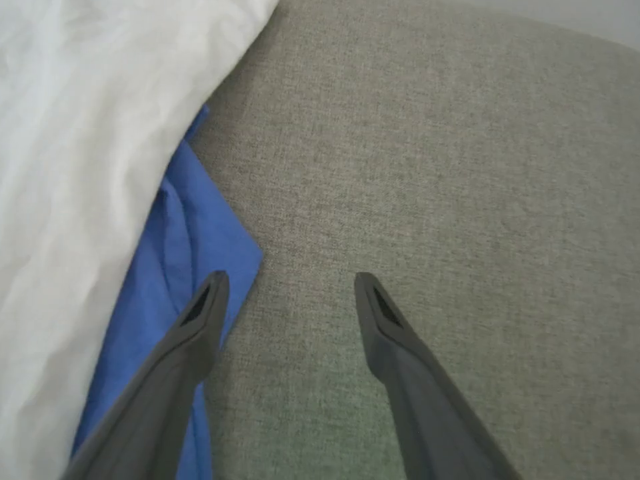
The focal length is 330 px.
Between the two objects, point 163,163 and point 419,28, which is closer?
point 163,163

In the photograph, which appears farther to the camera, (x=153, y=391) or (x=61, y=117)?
(x=61, y=117)

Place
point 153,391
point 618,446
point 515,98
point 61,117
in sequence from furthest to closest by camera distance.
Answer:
point 515,98 → point 61,117 → point 618,446 → point 153,391

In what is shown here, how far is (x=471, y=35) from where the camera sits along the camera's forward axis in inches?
7.56

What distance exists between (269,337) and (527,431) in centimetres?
9.4

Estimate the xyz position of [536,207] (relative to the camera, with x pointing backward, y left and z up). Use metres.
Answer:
(-0.147, -0.091, 0.014)

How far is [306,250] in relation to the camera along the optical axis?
126 mm

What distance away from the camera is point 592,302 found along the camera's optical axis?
0.434 ft

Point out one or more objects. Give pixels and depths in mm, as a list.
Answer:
- blue sleeve [179, 253]: 114 mm
- white cloth [0, 200]: 114 mm

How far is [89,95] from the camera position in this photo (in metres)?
0.136

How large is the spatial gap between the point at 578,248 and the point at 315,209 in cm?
10.9

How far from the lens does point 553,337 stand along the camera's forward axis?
12.5 centimetres

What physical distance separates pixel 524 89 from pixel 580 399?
146 millimetres

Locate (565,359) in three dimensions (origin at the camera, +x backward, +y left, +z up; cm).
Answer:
(-12.2, -9.0, -4.4)

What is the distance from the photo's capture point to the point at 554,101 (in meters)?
0.176

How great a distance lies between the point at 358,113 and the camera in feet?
0.516

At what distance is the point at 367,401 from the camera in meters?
0.109

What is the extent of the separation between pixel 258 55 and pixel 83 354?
151 mm
